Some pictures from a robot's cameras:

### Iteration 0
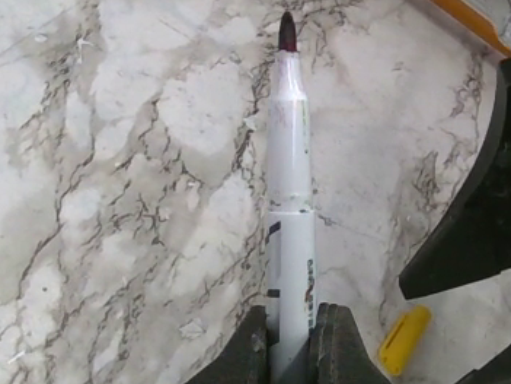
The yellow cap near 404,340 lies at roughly 312 mm from the camera.
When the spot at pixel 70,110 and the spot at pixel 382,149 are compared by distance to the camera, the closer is the spot at pixel 70,110.
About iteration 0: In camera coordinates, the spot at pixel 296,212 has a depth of 119 mm.
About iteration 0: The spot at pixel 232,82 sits 355 mm from the camera.

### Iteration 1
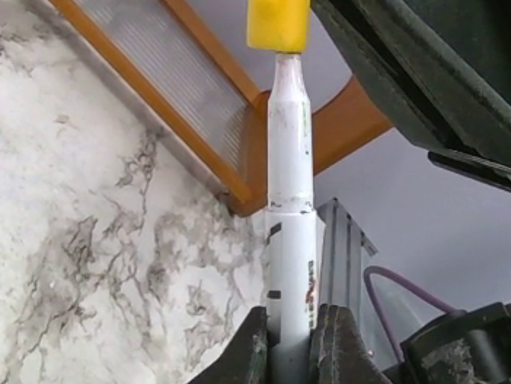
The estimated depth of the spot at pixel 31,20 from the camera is 423 mm.

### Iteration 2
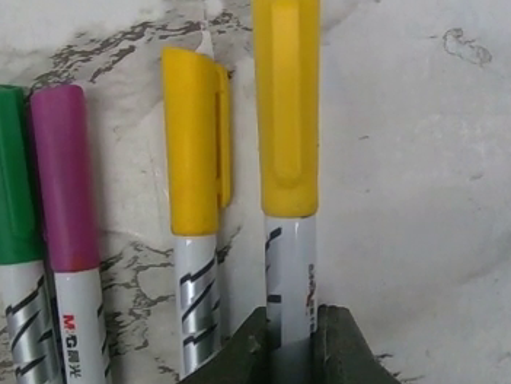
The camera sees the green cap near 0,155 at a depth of 148 mm.
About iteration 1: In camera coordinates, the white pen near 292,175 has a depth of 118 mm.
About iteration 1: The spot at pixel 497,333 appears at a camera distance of 408 mm.
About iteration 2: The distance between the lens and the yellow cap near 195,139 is 146 mm.
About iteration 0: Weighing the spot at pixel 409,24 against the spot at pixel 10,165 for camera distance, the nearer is the spot at pixel 10,165.
